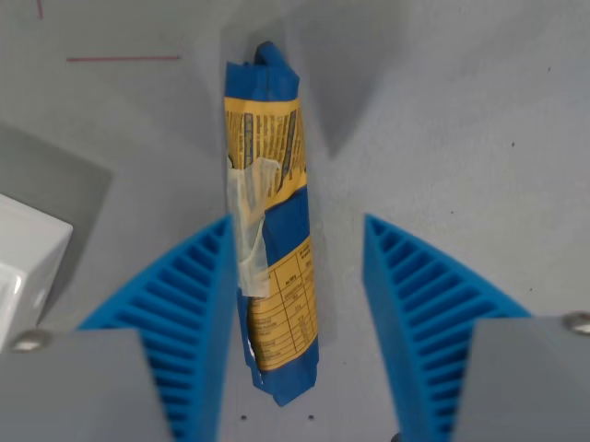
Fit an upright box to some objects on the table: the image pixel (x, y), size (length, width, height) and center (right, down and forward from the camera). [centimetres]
1. blue and yellow wrapper: [279, 330], [15.1, 3.2, 3.6], [-0.9, 0.6, 23.7] cm

